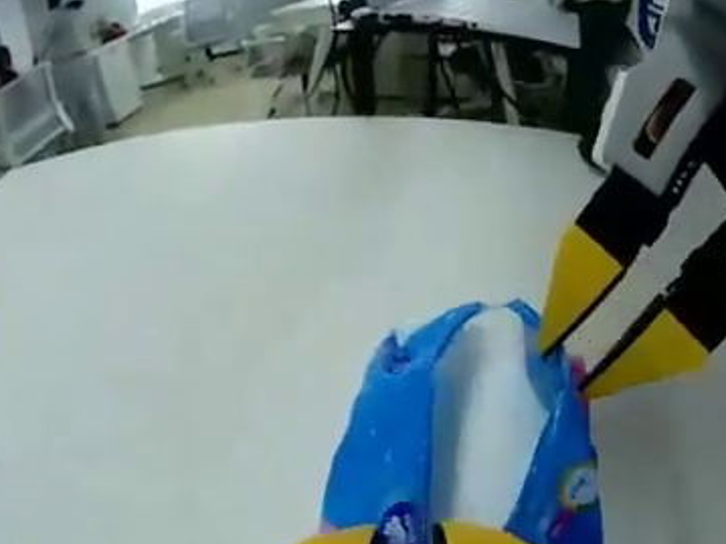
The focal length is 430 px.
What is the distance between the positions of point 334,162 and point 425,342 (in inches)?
10.19

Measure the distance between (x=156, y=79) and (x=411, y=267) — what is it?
4.59m

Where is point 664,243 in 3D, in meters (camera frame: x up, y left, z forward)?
(0.030, -0.227, 0.268)

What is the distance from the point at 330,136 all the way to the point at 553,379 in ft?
1.18

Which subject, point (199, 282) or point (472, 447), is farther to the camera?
point (199, 282)

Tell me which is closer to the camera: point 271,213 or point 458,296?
point 458,296

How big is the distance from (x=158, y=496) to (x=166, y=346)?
9.6 centimetres

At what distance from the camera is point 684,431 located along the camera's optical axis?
16.0 centimetres

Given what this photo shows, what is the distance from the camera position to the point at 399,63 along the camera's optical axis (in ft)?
7.51

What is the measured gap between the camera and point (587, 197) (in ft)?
1.03

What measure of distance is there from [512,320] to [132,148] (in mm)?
551

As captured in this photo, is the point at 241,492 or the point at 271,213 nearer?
the point at 241,492

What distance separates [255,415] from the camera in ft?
0.66

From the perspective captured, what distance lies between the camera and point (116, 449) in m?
0.19

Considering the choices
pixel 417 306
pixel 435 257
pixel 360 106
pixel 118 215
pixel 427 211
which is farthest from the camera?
pixel 360 106

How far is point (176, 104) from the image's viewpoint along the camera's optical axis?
323.2 cm

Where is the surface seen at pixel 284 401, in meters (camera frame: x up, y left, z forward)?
(-0.063, 0.040, 0.205)

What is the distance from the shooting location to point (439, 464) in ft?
0.40

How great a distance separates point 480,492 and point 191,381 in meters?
0.17

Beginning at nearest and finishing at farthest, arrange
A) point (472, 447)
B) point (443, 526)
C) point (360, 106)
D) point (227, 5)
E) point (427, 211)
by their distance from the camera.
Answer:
point (443, 526), point (472, 447), point (427, 211), point (360, 106), point (227, 5)

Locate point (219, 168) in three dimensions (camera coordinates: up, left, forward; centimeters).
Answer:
(10.6, 14.5, 40.6)

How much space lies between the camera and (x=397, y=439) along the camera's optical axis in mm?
129

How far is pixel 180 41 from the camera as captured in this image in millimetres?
3557
